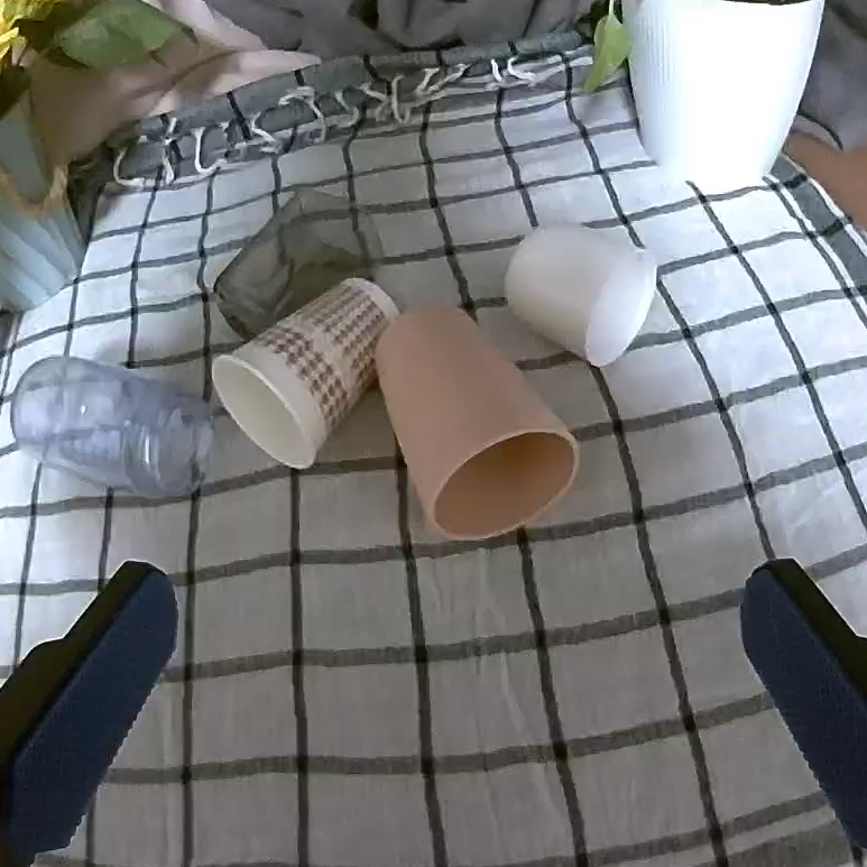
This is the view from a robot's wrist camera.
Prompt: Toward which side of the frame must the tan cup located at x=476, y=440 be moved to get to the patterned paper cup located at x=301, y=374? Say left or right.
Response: left

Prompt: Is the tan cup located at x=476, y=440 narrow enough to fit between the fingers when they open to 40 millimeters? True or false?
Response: false

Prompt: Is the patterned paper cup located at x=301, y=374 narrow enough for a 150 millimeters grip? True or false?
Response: true

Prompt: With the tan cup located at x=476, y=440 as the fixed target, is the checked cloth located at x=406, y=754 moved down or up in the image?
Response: up

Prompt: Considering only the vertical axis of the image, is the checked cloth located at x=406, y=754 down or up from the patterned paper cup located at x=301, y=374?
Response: down

